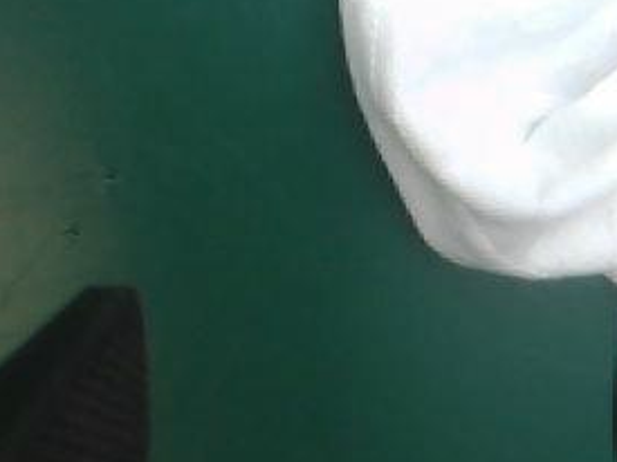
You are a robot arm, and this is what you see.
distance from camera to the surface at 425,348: 23.3 cm.
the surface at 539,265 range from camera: 21.6 cm.
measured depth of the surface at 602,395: 23.4 cm.
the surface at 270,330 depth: 23.3 cm.
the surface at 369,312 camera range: 23.1 cm.
